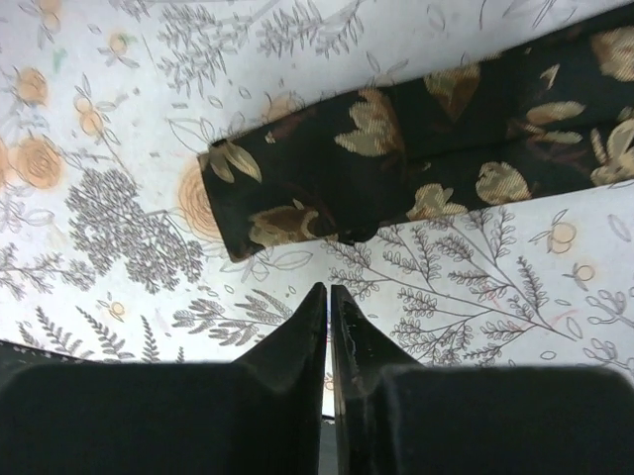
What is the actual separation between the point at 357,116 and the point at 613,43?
99 millimetres

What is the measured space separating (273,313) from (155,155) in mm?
100

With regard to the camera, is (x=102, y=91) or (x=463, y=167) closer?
(x=463, y=167)

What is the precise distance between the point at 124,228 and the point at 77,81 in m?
0.077

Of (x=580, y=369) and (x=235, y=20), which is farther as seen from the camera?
(x=235, y=20)

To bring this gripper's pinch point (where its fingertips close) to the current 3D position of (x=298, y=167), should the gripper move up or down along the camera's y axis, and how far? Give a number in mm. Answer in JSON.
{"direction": "up", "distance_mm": 44}

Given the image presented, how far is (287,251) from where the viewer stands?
21.2 centimetres

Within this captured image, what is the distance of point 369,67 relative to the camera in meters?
0.185

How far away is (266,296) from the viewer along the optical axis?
0.723 feet

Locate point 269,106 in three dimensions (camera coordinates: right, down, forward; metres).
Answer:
(-0.022, -0.060, 0.199)

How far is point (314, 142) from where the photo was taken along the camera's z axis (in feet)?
0.466

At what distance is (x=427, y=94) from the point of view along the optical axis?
0.170 metres

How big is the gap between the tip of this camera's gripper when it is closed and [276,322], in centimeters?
8.1

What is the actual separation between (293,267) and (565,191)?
125 mm

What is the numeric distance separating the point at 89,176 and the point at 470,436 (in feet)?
0.804

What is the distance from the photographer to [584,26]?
0.506 ft

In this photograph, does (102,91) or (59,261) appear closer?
(102,91)

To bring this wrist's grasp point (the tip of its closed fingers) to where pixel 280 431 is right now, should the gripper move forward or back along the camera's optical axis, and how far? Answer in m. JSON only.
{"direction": "back", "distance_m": 0.098}

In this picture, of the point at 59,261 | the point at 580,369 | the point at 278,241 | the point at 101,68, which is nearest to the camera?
the point at 580,369

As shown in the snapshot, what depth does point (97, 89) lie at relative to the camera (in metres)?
0.219

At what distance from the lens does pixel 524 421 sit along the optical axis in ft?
0.100

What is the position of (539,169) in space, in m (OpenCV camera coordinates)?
(0.089, -0.027, 0.167)

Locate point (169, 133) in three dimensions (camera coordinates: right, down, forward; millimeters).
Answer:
(-73, -52, 215)

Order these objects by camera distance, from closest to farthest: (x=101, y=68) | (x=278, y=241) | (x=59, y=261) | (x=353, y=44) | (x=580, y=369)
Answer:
(x=580, y=369), (x=278, y=241), (x=353, y=44), (x=101, y=68), (x=59, y=261)

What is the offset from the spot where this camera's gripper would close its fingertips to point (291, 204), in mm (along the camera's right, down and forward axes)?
(-13, -32, 4)

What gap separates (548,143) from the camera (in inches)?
6.46

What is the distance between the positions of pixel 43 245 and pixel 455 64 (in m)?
0.239
